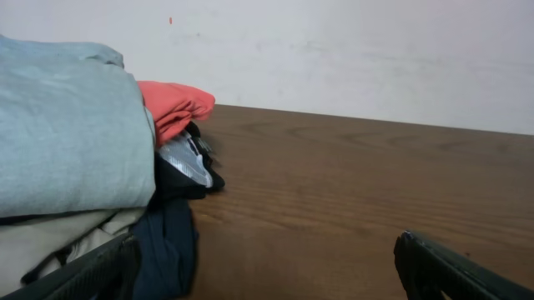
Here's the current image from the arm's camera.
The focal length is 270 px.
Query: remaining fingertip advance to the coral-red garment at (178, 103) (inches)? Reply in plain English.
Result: In the gripper's forward direction, the gap from the tips to the coral-red garment at (178, 103) measures 9.5in.
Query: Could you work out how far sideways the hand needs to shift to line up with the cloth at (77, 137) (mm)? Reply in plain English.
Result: The arm's lateral step to align the jaws with the cloth at (77, 137) is 149mm left.
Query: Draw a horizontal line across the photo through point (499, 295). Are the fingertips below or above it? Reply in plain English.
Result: In the photo, the fingertips are above point (499, 295).
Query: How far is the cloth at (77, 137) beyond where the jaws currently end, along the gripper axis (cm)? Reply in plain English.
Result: The approach depth from the fingertips to the cloth at (77, 137) is about 12.2cm.
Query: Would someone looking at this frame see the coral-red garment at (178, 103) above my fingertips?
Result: Yes.
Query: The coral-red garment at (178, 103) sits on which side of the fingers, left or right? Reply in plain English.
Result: To line up with the coral-red garment at (178, 103), the gripper must shift left.
